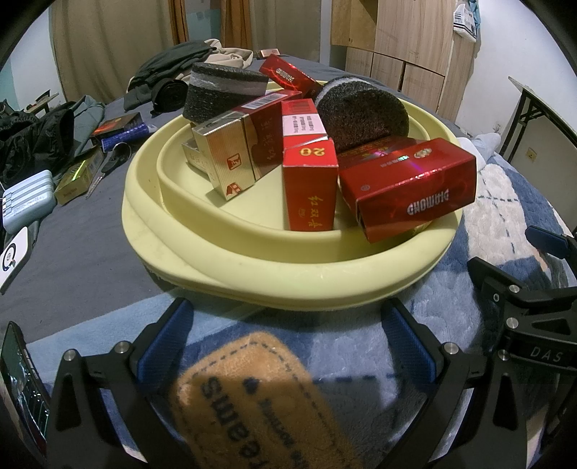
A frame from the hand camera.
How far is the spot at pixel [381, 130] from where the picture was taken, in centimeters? 12 centimeters
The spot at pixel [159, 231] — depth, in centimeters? 9 centimeters
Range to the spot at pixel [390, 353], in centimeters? 9 centimeters
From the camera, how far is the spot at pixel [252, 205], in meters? 0.14 meters
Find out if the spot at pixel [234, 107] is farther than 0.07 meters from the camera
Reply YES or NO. YES
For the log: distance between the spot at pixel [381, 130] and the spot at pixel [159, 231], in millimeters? 142 millimeters
